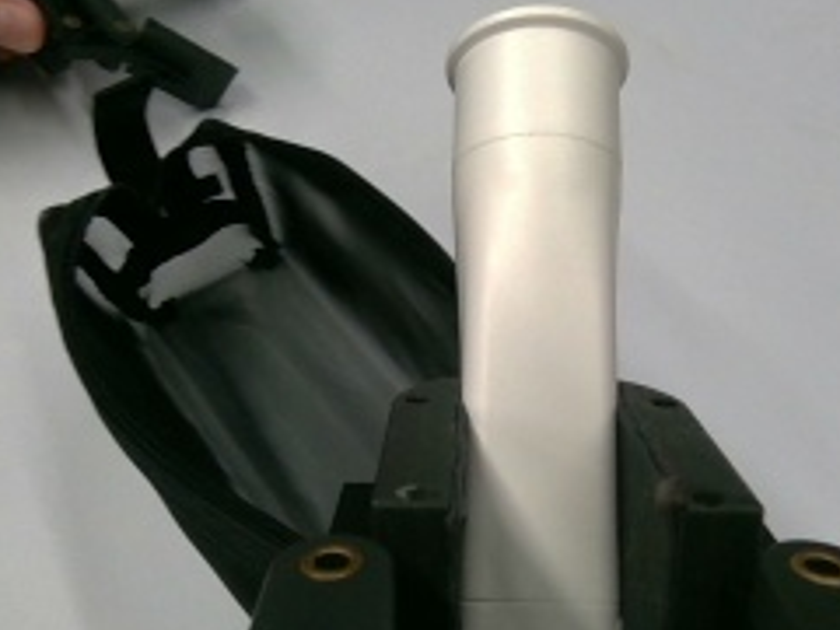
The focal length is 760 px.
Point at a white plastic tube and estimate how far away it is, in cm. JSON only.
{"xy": [537, 61], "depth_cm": 10.7}
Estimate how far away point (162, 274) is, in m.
0.266
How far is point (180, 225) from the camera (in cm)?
25.2
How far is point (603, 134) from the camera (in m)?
0.109
